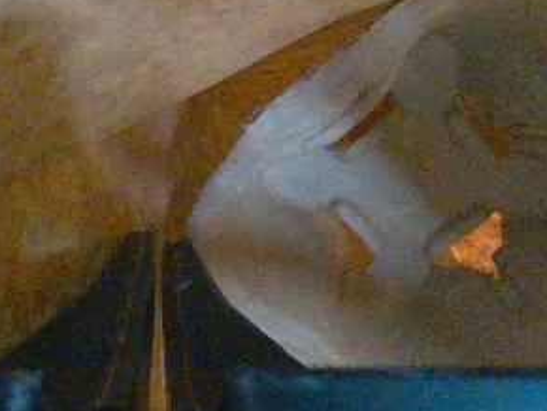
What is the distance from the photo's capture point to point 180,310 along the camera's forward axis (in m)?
0.100

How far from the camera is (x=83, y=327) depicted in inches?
3.56

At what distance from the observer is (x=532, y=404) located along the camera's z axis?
0.037 m

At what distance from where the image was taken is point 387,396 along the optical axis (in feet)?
0.117

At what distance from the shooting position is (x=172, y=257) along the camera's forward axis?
12.4cm

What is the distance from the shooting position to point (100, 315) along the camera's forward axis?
0.095 meters

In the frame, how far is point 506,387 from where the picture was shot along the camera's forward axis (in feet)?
0.121

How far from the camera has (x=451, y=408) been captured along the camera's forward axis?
0.036 m
